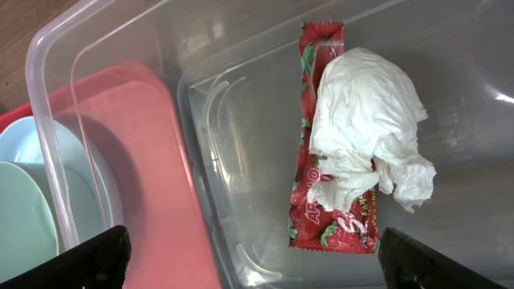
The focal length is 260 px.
Operator: am I lined up on the red wrapper near column 336, row 231 to within 0.044 meters
Reply YES or NO.
Robot: NO.
Operator: From this vantage point, how far off is the red wrapper near column 336, row 231 (meters)? Just the number.
Robot: 0.156
